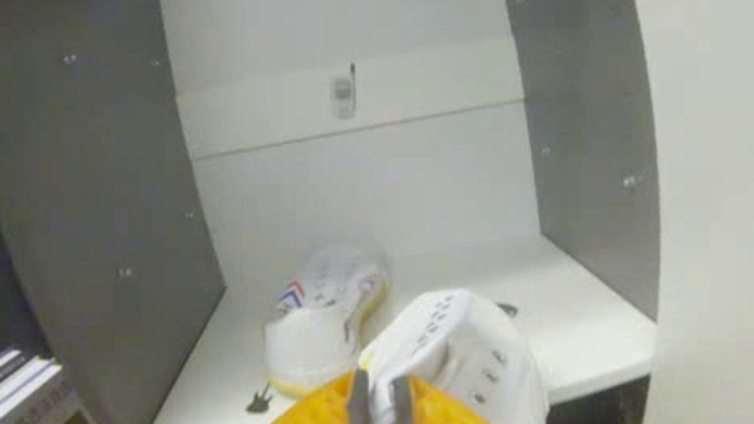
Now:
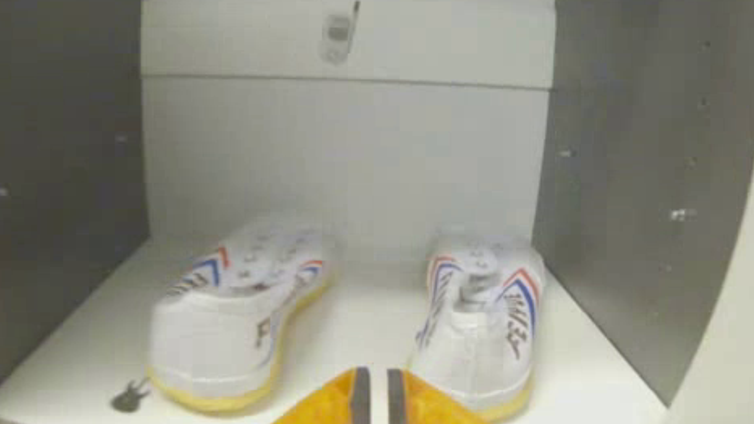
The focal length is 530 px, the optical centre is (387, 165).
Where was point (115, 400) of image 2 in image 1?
[249, 406]
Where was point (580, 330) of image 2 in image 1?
[587, 287]
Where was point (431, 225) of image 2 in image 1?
[454, 229]
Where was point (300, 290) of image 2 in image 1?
[365, 297]
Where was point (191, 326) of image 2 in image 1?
[297, 332]
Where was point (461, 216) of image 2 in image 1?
[476, 216]
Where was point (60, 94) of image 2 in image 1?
[141, 184]
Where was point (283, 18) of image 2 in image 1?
[295, 88]
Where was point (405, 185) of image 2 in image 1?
[427, 202]
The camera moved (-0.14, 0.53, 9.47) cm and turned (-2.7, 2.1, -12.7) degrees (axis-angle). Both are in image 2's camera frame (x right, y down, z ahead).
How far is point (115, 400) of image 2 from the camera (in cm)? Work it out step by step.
Same point in image 1: (249, 406)
Lens distortion: too large to triangulate
Depth ≈ 20.8 cm
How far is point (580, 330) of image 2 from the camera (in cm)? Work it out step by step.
Same point in image 1: (587, 287)
Lens distortion: too large to triangulate
Depth ≈ 30.8 cm
